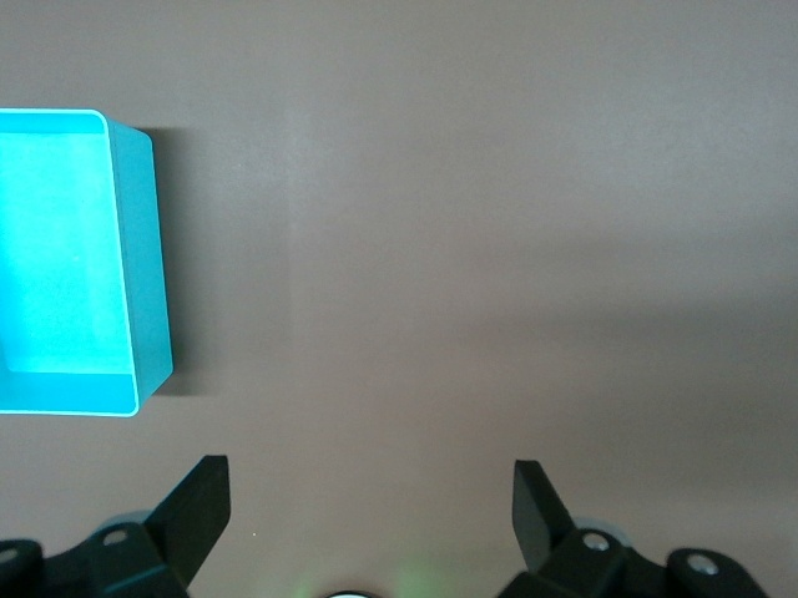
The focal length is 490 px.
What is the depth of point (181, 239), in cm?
58.9
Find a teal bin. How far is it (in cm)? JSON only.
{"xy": [84, 323], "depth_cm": 61.5}
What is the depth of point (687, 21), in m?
0.525
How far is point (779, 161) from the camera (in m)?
0.555
